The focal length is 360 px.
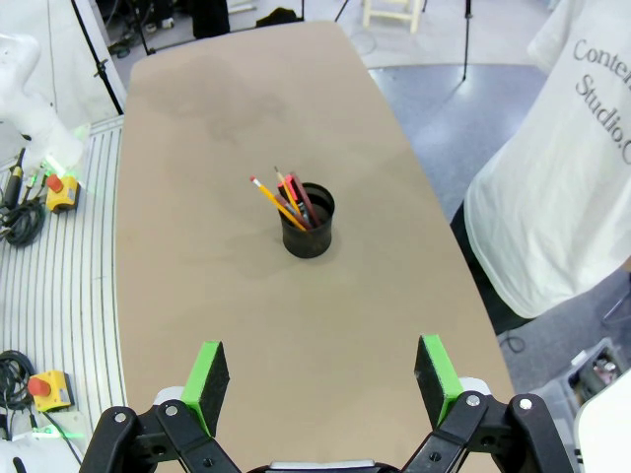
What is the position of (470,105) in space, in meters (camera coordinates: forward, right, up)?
(2.118, 1.029, 0.921)

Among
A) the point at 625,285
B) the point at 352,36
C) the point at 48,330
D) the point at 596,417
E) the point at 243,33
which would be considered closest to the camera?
the point at 596,417

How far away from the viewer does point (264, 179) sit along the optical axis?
2.151 feet

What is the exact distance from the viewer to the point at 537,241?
0.538m

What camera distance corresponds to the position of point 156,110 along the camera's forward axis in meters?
0.746

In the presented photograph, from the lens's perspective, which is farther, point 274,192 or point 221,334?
point 274,192

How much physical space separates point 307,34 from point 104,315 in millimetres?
879

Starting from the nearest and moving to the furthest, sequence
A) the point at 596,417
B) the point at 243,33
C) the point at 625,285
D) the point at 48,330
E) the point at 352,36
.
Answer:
the point at 596,417 → the point at 48,330 → the point at 243,33 → the point at 625,285 → the point at 352,36

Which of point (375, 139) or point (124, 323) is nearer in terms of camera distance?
point (124, 323)

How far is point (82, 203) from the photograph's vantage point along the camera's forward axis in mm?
796

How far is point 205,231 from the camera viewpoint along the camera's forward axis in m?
0.608

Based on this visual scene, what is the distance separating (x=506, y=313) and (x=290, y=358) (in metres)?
0.507

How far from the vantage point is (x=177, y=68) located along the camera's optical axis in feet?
2.677

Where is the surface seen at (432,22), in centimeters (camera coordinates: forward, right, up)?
(260.4, 101.5, 194.3)

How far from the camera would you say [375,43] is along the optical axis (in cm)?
240.0

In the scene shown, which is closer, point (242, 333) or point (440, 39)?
point (242, 333)

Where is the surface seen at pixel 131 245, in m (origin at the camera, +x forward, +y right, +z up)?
(0.595, -0.337, -0.003)

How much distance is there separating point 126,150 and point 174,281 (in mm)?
347

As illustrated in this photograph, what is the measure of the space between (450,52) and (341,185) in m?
2.436

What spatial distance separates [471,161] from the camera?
1907 millimetres

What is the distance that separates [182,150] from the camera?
0.691 meters

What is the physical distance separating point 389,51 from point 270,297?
2431 millimetres

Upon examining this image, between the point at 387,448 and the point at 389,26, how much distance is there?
9.808ft
